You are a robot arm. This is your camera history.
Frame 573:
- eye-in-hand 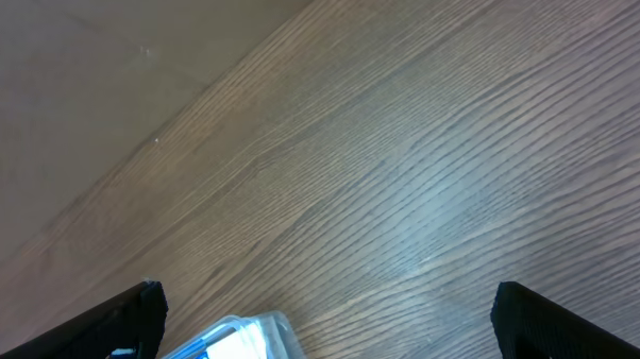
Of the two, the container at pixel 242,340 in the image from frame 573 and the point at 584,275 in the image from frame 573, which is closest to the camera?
the point at 584,275 in the image from frame 573

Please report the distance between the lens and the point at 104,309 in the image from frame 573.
approximately 75 millimetres

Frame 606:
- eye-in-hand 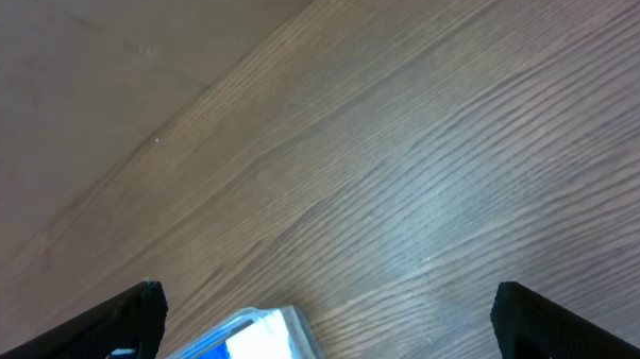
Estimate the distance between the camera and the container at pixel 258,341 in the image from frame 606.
approximately 388 millimetres

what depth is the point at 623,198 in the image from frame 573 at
approximately 308 millimetres

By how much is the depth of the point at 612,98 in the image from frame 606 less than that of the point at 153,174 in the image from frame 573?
239 millimetres

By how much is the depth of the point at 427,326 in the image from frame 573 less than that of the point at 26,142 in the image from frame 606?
101 millimetres

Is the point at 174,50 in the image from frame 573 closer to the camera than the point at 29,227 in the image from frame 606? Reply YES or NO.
YES

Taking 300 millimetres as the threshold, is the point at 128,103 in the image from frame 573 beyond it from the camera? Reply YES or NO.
YES

